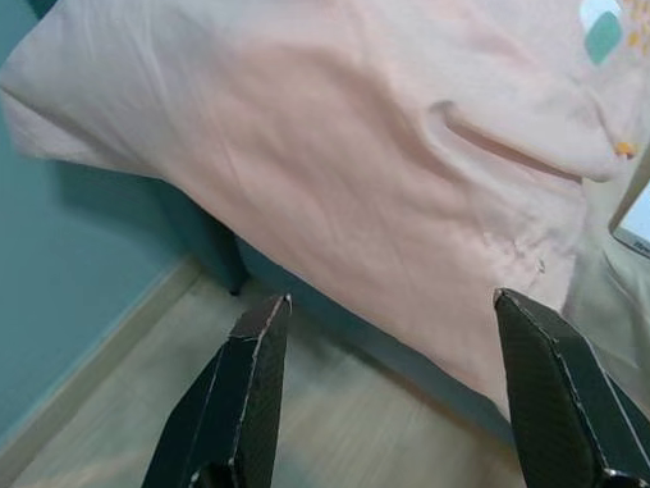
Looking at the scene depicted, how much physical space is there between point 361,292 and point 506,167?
0.101 metres

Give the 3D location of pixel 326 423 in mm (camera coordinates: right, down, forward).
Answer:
(2, 253, 735)

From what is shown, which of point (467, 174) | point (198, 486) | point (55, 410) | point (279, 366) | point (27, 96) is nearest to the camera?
point (198, 486)

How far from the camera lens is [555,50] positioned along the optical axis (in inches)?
9.96

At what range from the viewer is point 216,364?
8.4 centimetres

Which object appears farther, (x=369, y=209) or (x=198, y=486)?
(x=369, y=209)

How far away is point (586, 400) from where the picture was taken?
0.075 meters

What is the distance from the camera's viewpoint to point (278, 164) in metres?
0.267

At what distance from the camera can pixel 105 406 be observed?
0.800 metres

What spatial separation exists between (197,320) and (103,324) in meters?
0.145

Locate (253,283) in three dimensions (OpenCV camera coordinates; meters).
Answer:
(-0.120, 0.067, 0.880)

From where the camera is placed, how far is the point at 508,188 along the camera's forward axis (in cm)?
23.5

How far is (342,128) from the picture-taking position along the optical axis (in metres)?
0.238

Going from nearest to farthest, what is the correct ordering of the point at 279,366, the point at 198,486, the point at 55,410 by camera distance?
the point at 198,486 < the point at 279,366 < the point at 55,410

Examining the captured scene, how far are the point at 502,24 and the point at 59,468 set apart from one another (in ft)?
2.698

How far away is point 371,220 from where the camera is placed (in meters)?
0.256

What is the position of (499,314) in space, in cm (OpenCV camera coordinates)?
(3.7, 1.5, 10.9)

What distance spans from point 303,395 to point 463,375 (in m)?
0.516

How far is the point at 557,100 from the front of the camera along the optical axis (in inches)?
9.79

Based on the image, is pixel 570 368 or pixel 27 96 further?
pixel 27 96

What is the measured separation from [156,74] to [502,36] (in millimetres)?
180

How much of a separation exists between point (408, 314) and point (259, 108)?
13.1 centimetres

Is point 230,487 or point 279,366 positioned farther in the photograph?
point 279,366
